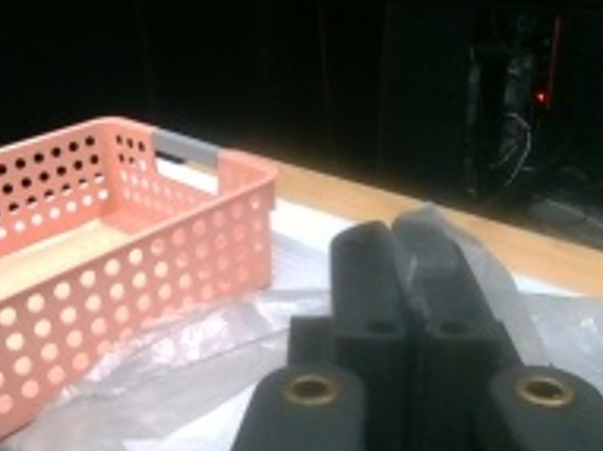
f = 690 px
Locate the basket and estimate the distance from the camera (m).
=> (58, 244), 0.56 m
